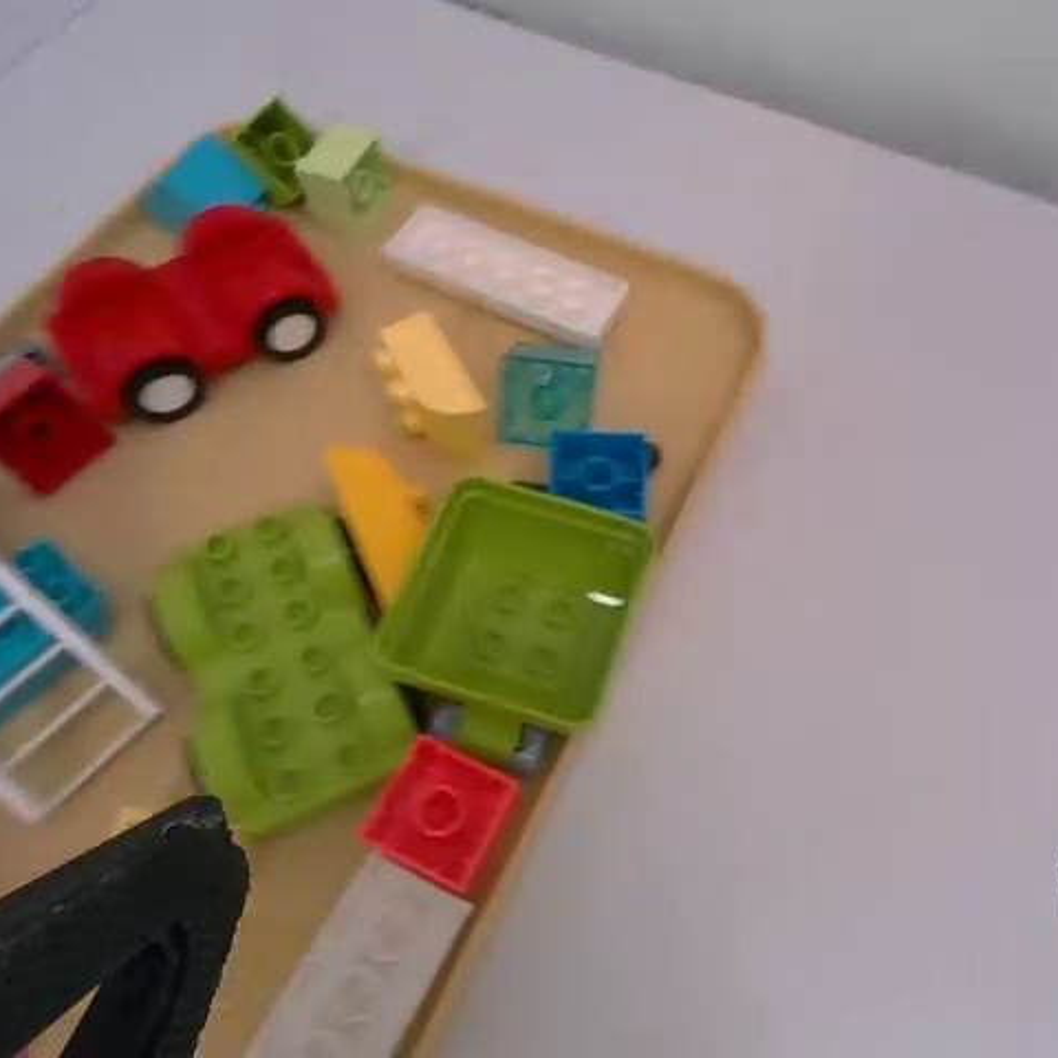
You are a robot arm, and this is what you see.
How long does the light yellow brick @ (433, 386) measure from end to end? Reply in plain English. close to 2.2 inches
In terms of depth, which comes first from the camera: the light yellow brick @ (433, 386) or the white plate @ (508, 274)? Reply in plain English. The light yellow brick is in front.
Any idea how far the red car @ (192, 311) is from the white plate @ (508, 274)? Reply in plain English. approx 4.6 inches
